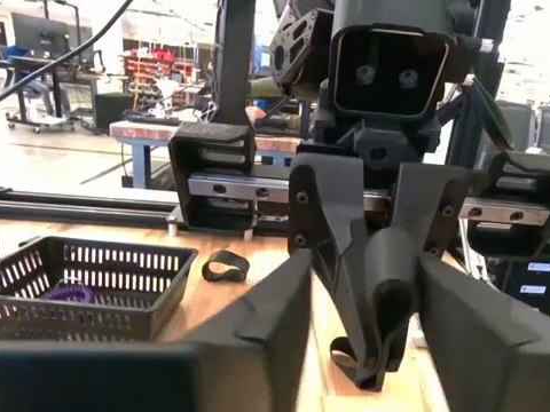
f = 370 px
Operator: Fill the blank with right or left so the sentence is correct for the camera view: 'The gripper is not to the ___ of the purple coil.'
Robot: left
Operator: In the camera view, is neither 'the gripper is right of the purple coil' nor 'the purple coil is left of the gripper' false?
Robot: yes
